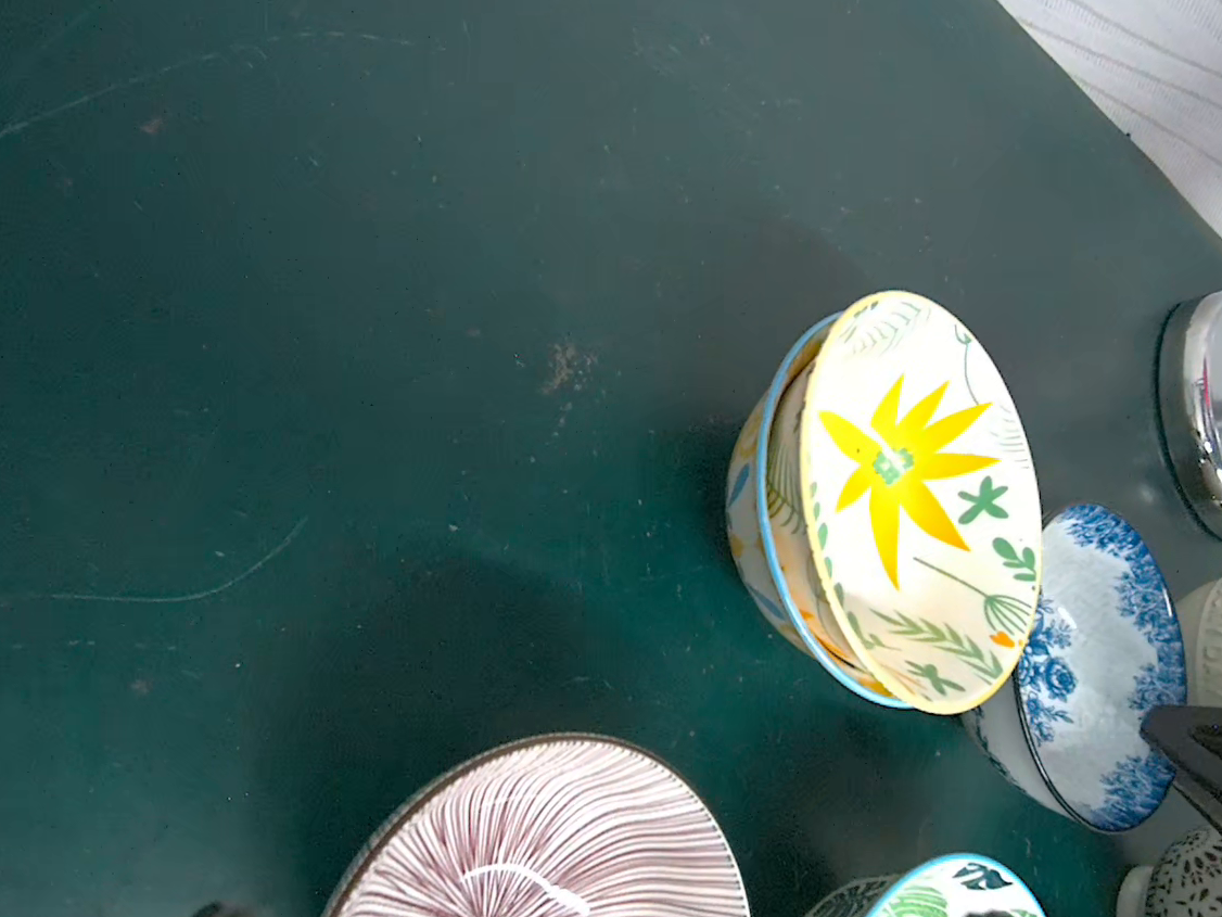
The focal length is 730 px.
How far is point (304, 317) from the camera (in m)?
0.20
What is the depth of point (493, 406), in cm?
22.9
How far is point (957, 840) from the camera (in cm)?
30.8
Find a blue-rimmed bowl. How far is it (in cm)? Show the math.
Position in the image: (1100, 665)
Endpoints: (1046, 805), (1150, 554)
Span in the image = sqrt((1150 - 1046)^2 + (805 - 554)^2) = 272 px
Physical span: about 11.1 cm
Distance from the camera = focal length * physical span / span in the image = 730 * 11.1 / 272 = 29.8 cm
